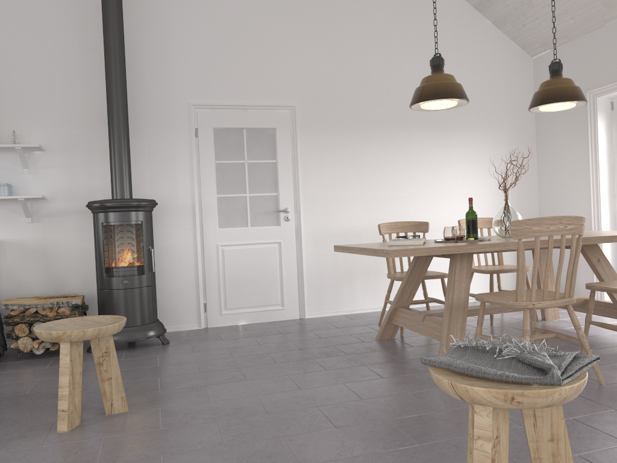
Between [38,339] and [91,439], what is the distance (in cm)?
197

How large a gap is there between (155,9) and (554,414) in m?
4.64

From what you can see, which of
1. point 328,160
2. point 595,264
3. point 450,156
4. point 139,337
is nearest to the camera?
point 595,264

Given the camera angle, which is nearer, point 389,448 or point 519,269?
point 389,448

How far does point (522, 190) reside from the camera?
19.3ft

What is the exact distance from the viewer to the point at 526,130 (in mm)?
5904

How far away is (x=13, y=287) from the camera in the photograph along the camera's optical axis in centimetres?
450

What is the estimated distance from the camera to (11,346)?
395 centimetres

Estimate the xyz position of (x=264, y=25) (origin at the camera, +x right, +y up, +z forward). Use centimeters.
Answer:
(-42, 196, 509)

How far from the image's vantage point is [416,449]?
2.14 metres

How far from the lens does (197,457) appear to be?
7.08ft

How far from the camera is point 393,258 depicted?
15.3 feet

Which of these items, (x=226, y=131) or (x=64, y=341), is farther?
(x=226, y=131)

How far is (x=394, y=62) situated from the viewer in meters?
5.47

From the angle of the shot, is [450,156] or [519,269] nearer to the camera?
[519,269]

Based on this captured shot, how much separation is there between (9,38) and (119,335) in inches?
105

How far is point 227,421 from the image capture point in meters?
2.55

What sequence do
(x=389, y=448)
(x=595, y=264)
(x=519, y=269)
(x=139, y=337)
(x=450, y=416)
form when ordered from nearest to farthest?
(x=389, y=448) < (x=450, y=416) < (x=519, y=269) < (x=595, y=264) < (x=139, y=337)

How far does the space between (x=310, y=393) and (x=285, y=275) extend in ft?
7.58

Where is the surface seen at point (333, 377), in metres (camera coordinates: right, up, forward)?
(0.15, -0.87, 3.18)

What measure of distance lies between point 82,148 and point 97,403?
253cm

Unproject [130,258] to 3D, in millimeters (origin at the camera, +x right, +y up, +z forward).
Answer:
(-1398, -215, 4194)

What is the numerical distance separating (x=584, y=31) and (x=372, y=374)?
4108 millimetres
